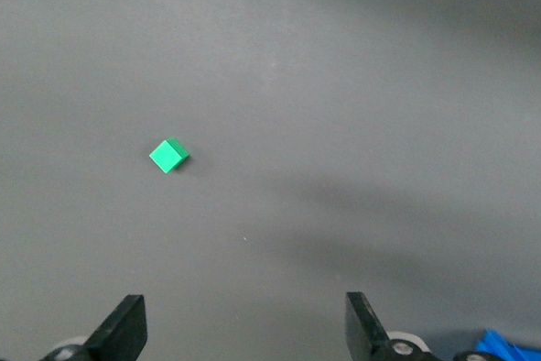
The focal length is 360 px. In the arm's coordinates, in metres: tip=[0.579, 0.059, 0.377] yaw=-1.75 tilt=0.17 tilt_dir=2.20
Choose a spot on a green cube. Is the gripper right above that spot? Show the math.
Green cube: pixel (169, 154)
Where the gripper would land: (291, 172)
Offset right in the image: about -0.181 m
Offset up in the image: about 0.031 m
Image right, in the arm's axes = (cos(yaw), sin(yaw)) = (cos(-1.75), sin(-1.75)) = (-0.178, -0.984)
Image up, in the arm's axes = (-sin(yaw), cos(yaw)) = (0.984, -0.178)
Move = offset right * image right + offset up * image up = -0.181 * (-0.178, -0.984) + 0.031 * (0.984, -0.178) = (0.063, 0.173) m
Target = tip + move = (0.579, 0.059) + (0.063, 0.173) = (0.642, 0.232) m
Length of the move = sqrt(0.063^2 + 0.173^2) = 0.184 m
Lined up (within 0.02 m)? 0.184 >= 0.02, so no
